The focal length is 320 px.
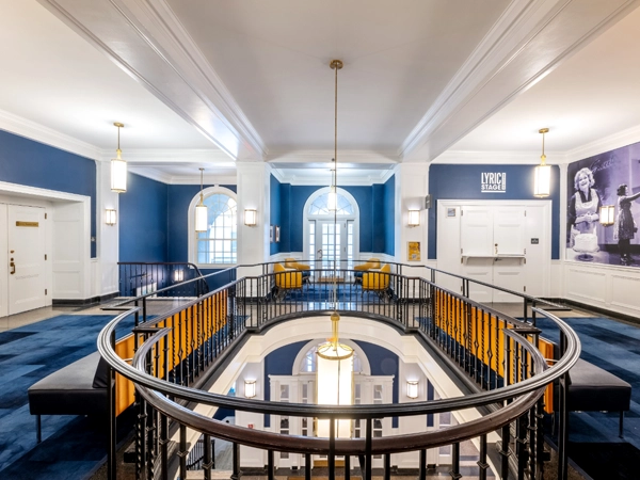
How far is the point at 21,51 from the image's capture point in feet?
11.1

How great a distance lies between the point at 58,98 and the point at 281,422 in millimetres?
8019

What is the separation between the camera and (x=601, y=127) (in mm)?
5684

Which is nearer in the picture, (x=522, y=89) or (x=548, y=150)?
(x=522, y=89)

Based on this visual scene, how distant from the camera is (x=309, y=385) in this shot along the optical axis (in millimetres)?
8031

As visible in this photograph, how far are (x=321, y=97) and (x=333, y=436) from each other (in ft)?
14.0

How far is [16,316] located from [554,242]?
1174 cm

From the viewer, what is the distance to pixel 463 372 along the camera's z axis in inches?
147

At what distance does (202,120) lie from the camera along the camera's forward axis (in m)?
4.60

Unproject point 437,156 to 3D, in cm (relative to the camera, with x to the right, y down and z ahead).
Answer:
(252, -179, 678)

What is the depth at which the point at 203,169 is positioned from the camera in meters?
9.28

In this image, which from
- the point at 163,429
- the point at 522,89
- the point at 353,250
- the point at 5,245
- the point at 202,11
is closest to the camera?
the point at 163,429

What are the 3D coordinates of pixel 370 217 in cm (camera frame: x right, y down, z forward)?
(169, -76, 1059)

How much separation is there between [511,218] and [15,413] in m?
8.96

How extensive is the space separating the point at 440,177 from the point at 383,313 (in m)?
3.61

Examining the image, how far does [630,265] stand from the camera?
19.5 ft

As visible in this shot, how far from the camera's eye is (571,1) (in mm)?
2209

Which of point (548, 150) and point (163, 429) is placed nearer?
point (163, 429)

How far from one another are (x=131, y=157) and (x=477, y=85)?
7272mm

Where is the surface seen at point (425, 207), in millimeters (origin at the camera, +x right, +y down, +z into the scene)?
(2357, -730, 7121)

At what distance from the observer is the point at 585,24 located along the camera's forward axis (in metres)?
2.43

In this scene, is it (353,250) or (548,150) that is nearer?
(548,150)

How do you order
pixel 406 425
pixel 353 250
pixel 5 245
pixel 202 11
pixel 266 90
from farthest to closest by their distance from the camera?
pixel 353 250 → pixel 406 425 → pixel 5 245 → pixel 266 90 → pixel 202 11
